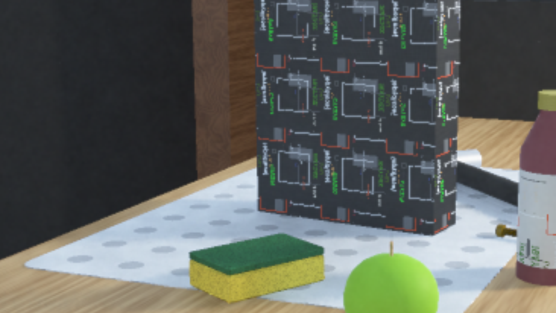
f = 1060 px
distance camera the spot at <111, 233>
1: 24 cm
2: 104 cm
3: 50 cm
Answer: 2
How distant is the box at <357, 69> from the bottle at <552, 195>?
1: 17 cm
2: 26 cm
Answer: 2
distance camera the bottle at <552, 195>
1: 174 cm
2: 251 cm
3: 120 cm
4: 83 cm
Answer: 4
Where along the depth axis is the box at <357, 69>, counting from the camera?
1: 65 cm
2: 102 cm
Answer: 2
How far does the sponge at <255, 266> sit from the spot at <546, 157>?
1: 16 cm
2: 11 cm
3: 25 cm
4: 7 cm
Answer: 3
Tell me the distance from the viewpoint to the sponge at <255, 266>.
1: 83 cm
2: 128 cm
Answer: 1
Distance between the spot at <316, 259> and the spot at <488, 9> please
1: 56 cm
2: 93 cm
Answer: 2
